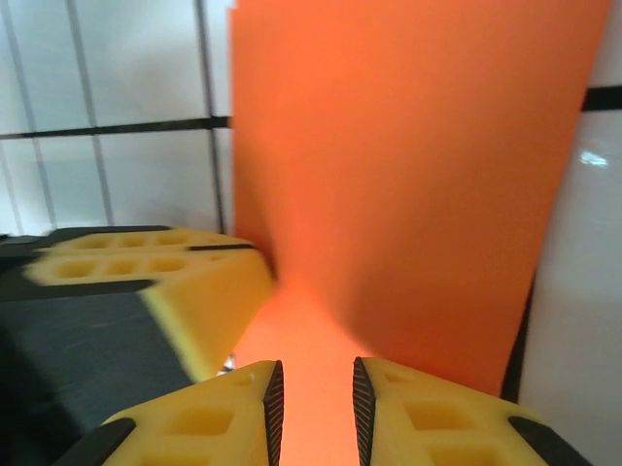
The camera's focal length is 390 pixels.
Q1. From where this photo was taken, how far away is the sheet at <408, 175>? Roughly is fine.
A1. Approximately 9 cm.

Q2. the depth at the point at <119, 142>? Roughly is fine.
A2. Approximately 18 cm.

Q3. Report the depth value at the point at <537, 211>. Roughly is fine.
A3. Approximately 7 cm.

